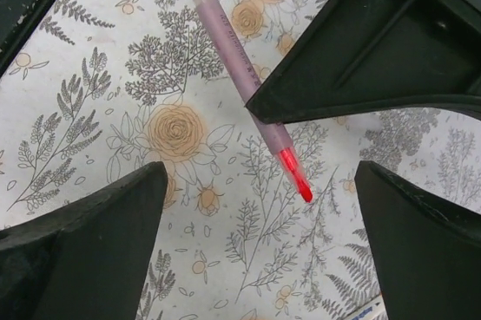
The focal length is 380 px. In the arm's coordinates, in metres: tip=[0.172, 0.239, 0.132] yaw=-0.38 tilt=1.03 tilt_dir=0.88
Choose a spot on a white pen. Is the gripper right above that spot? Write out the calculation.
White pen: at (372, 310)
Spot straight below the gripper: (178, 163)
Error right in the image ≈ 0.173 m
Error up in the image ≈ -0.131 m
Image right, in the arm's axes = (cos(yaw), sin(yaw)) = (cos(-0.38), sin(-0.38)) = (0.929, -0.371)
Image up, in the arm's axes = (-sin(yaw), cos(yaw)) = (0.371, 0.929)
Move = error right × image right + error up × image up = 0.173 × (0.929, -0.371) + (-0.131) × (0.371, 0.929) = (0.112, -0.186) m
Target = tip + move = (0.172, 0.239) + (0.112, -0.186) = (0.284, 0.053) m
Distance to move = √(0.112² + (-0.186)²) = 0.217 m
Lined up (within 0.02 m)? 0.217 ≥ 0.02, so no
